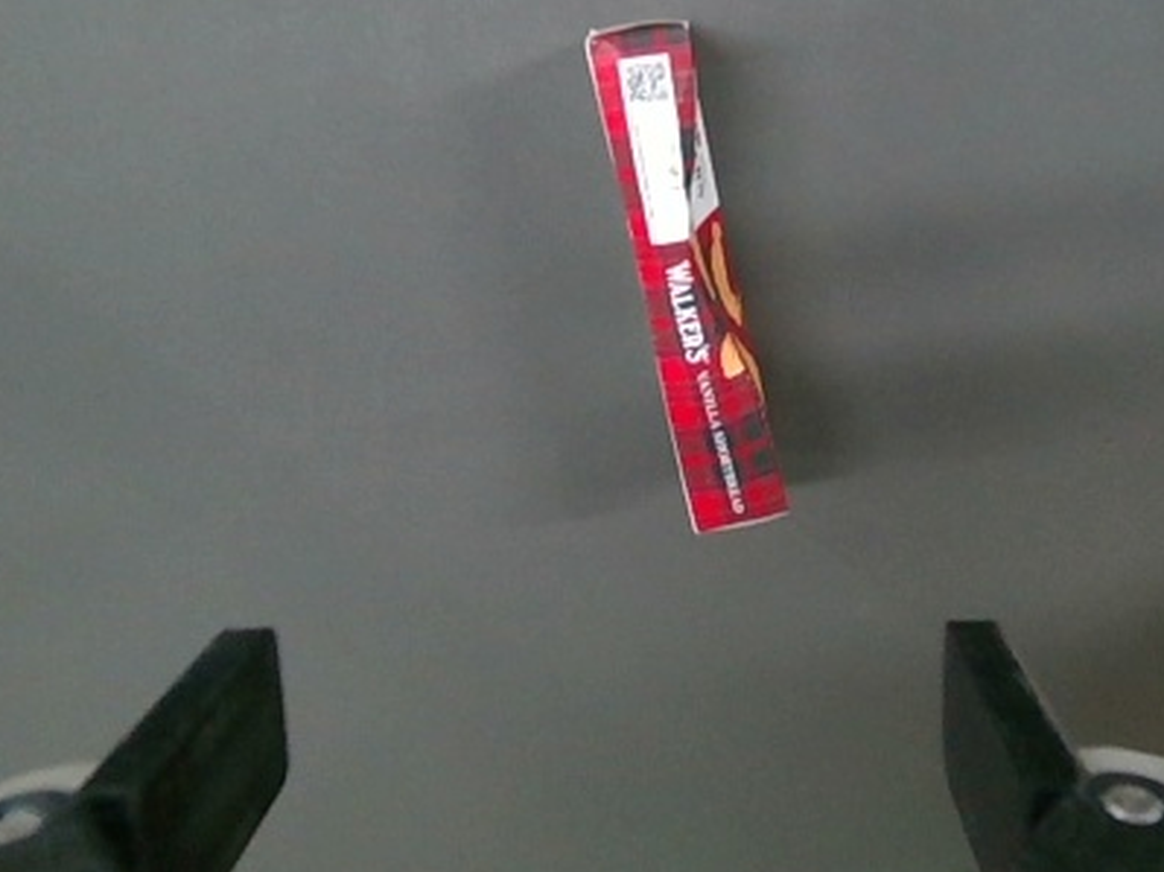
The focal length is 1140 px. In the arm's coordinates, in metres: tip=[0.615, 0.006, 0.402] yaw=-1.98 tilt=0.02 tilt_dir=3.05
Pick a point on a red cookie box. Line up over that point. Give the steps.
Red cookie box: at (689, 278)
Where the gripper would land: (647, 264)
Error right in the image ≈ 0.017 m
Error up in the image ≈ -0.006 m
Image right, in the arm's axes = (cos(yaw), sin(yaw)) = (cos(-1.98), sin(-1.98)) = (-0.398, -0.917)
Image up, in the arm's axes = (-sin(yaw), cos(yaw)) = (0.917, -0.398)
Move = error right × image right + error up × image up = 0.017 × (-0.398, -0.917) + (-0.006) × (0.917, -0.398) = (-0.012, -0.013) m
Goal = tip + move = (0.615, 0.006) + (-0.012, -0.013) = (0.603, -0.007) m
Distance to move = √((-0.012)² + (-0.013)²) = 0.018 m
Lined up already (within 0.02 m)? 0.018 < 0.02, so yes
